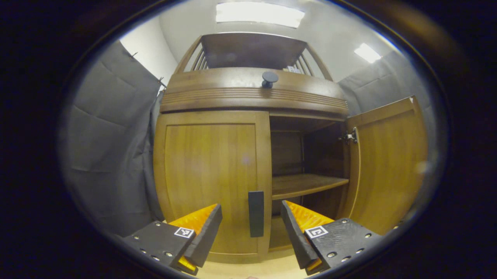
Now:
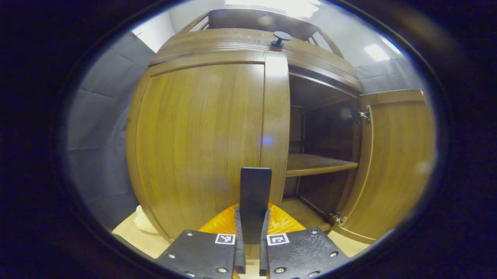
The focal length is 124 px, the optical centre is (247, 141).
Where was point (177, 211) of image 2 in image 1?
hidden
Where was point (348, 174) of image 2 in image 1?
[342, 188]
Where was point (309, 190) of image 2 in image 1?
[312, 205]
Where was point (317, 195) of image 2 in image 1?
[319, 208]
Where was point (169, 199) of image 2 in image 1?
hidden
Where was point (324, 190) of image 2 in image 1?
[324, 204]
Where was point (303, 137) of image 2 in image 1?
[303, 158]
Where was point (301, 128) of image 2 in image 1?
[300, 149]
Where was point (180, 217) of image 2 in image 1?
hidden
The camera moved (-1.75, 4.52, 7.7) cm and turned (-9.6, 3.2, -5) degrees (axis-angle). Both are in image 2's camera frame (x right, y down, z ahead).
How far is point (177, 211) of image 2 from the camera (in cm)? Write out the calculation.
In image 1: hidden, so can't triangulate
Estimated depth ≈ 14.3 cm
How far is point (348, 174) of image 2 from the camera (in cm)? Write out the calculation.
In image 1: (342, 188)
Lens distortion: too large to triangulate
Estimated depth ≈ 28.5 cm
